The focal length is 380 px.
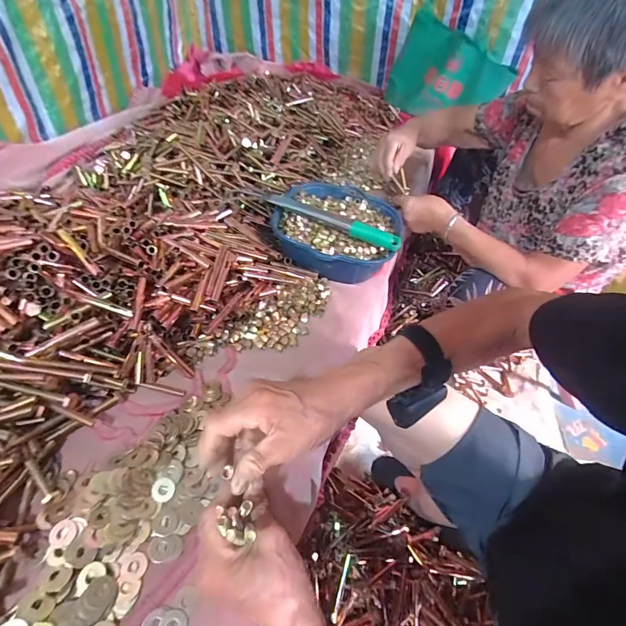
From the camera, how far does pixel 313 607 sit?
0.317 metres

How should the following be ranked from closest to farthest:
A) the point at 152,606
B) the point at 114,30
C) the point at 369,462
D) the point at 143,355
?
the point at 152,606 < the point at 143,355 < the point at 369,462 < the point at 114,30

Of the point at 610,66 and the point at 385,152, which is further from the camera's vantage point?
the point at 385,152

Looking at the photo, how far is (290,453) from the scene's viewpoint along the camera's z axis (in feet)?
1.084

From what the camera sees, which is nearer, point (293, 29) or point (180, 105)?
point (180, 105)

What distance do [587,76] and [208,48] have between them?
1.324 meters

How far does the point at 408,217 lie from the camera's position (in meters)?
0.773

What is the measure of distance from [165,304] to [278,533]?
1.048 feet

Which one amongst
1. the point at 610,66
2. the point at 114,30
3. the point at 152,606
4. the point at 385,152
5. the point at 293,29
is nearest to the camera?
the point at 152,606

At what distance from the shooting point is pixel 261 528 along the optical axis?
33.6cm

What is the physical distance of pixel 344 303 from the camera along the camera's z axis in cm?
63.9

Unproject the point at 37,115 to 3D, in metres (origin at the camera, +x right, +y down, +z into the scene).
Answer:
(-0.701, -0.504, 0.958)

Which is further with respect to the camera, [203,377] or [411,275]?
[411,275]

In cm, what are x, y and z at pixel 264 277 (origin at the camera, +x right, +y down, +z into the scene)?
(-7.9, -5.7, 60.4)

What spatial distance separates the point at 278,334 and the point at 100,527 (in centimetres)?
31.4

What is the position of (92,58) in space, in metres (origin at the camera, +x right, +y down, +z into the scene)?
(-0.598, -0.688, 1.018)

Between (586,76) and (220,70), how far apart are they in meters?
1.179

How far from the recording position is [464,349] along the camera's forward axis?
38.5 centimetres

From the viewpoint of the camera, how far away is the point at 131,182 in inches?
31.64

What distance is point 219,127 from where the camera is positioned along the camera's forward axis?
2.808 feet

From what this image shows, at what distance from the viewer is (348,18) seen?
1197 mm

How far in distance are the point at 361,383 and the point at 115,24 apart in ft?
4.240

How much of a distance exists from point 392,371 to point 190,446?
25.8cm
